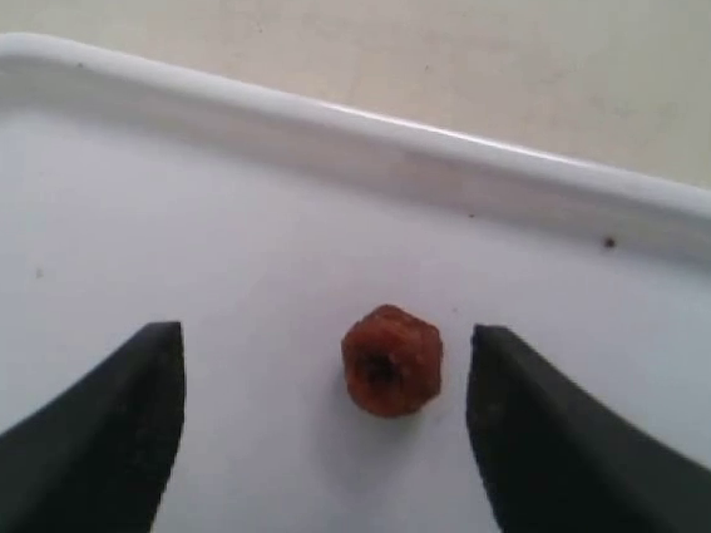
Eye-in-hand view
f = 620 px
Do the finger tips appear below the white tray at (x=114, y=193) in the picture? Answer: Yes.
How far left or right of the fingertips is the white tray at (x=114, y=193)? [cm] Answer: 6.4cm to the left, more or less.
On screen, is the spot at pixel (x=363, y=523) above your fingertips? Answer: No.
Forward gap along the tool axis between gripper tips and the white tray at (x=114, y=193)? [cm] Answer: 7.1cm from the fingertips.
